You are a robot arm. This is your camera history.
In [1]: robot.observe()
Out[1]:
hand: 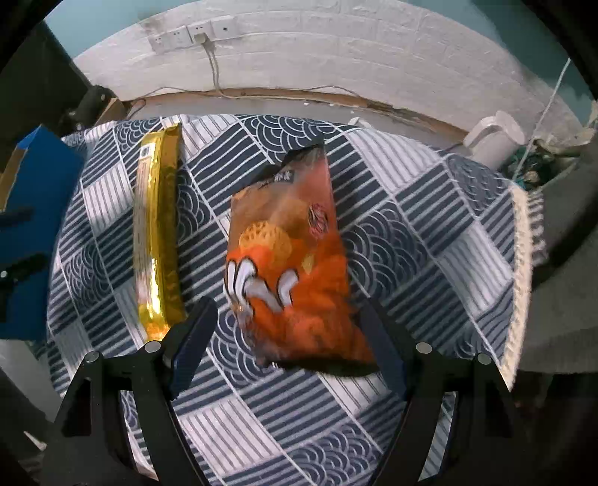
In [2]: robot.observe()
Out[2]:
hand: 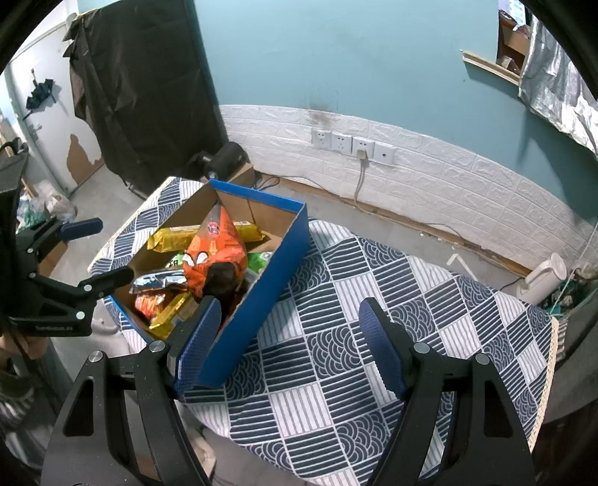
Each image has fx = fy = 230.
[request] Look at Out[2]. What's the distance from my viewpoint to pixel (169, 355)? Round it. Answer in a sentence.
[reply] Pixel (169, 355) lies at roughly 0.07 metres from the camera.
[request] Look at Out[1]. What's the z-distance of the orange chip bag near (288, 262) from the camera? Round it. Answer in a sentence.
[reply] The camera is separated from the orange chip bag near (288, 262) by 0.13 metres.
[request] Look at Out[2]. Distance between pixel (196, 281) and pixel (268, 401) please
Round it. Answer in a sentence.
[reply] Pixel (196, 281) and pixel (268, 401) sit about 0.20 metres from each other.
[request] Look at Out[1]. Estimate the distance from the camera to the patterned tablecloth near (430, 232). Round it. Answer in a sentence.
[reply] The camera depth at the patterned tablecloth near (430, 232) is 0.19 metres.
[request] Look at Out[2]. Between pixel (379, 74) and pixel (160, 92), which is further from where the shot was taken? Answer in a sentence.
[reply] Of pixel (160, 92) and pixel (379, 74), the one farther from the camera is pixel (160, 92).
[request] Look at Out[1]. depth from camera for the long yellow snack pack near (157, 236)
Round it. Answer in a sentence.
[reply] By my estimate, the long yellow snack pack near (157, 236) is 0.18 metres from the camera.
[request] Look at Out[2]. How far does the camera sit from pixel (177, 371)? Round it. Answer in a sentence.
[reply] The camera depth at pixel (177, 371) is 0.07 metres.
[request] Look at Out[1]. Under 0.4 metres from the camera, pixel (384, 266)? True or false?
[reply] true
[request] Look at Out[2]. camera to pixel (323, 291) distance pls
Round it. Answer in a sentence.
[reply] The estimated depth of pixel (323, 291) from the camera is 0.37 metres.
